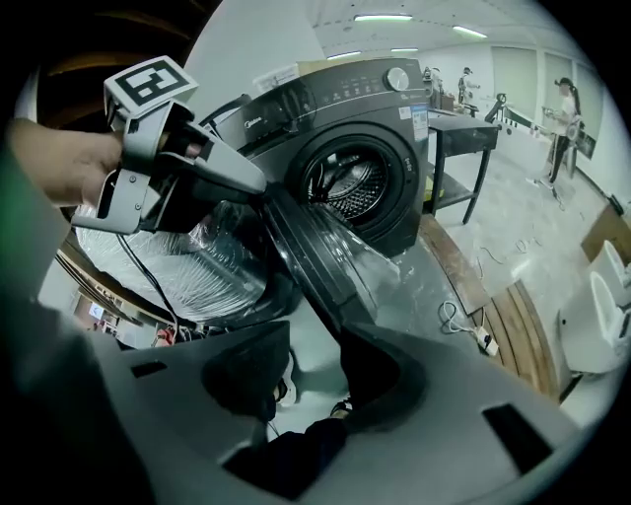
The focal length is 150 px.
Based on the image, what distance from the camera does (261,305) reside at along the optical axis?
0.69 meters

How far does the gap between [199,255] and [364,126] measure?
65.4 cm

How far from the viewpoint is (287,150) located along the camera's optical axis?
0.35m

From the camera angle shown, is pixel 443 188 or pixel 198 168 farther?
pixel 443 188

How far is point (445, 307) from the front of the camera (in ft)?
1.78

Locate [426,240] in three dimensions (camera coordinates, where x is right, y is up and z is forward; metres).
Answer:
(0.669, 0.061, 0.772)

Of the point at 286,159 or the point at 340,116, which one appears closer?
the point at 340,116

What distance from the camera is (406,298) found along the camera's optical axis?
0.64 meters

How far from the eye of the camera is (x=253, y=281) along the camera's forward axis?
64.9cm

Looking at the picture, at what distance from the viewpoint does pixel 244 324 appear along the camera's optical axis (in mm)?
749

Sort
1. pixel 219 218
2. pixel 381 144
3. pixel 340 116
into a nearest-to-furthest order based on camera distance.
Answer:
1. pixel 340 116
2. pixel 381 144
3. pixel 219 218

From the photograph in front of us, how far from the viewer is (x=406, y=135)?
0.33 meters

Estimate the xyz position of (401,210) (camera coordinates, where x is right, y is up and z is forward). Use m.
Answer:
(0.357, 0.164, 0.552)

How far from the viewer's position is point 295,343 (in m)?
0.70

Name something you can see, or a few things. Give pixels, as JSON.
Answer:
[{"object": "metal table", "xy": [464, 139]}, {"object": "dark grey washing machine", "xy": [355, 108]}]

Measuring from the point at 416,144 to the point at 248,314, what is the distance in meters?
1.00

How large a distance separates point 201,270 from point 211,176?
0.51 m

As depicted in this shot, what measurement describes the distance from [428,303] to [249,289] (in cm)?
84.6
